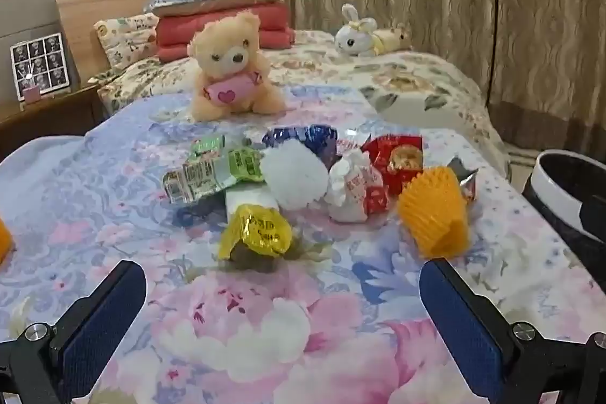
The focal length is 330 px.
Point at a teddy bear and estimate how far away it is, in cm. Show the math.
Pixel: (232, 83)
Edges: (195, 82), (266, 60)
Size in the image = √((266 − 195)² + (82 − 60)²) = 74 px
True size ≈ 14.2 cm
Depth = focal length × true size / size in the image = 330 × 14.2 / 74 = 63.3 cm
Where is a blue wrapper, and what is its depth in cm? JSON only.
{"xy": [318, 137], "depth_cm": 37.6}
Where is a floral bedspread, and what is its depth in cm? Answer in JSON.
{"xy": [307, 387], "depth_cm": 17.3}
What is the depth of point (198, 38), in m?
0.563
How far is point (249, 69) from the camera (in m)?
0.590
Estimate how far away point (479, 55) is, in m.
1.546
